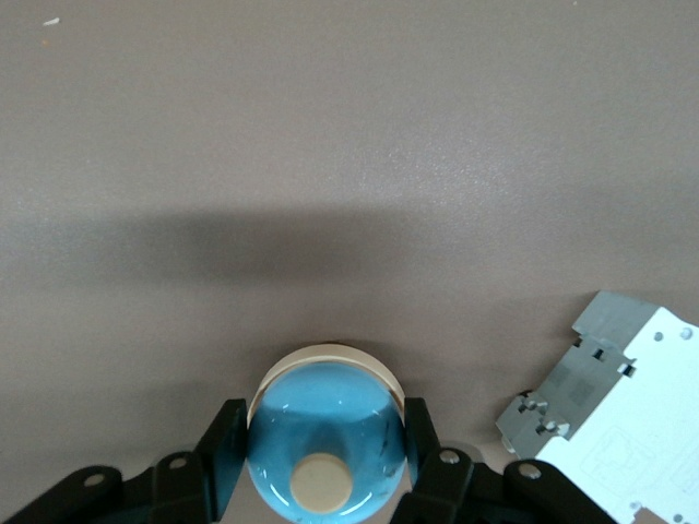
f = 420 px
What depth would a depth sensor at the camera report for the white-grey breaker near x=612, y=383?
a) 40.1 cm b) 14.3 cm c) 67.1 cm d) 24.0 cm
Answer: b
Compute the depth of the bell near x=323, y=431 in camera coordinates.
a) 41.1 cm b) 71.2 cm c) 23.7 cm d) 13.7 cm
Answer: d
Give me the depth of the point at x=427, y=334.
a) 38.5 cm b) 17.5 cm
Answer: b
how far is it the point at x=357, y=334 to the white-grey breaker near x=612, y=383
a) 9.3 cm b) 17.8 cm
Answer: a
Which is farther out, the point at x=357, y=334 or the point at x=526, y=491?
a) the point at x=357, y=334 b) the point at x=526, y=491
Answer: a
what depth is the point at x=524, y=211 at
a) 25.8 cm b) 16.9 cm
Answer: b
